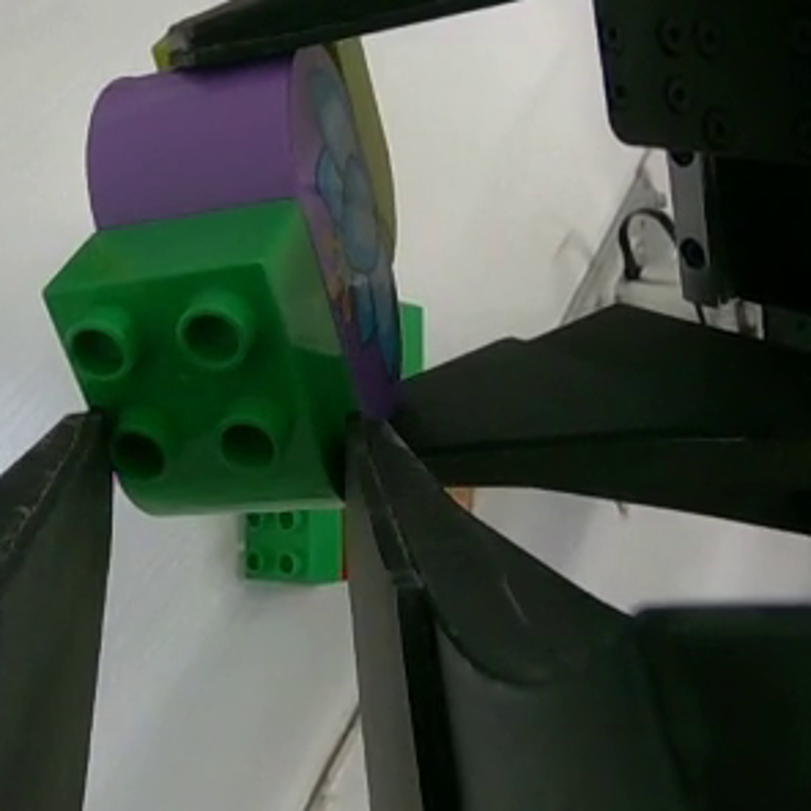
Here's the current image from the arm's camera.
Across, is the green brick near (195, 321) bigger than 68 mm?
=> nope
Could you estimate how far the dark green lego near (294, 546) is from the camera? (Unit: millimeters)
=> around 396 mm
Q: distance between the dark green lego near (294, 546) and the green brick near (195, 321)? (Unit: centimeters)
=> around 27 cm
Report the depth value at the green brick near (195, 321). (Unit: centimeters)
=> around 14 cm
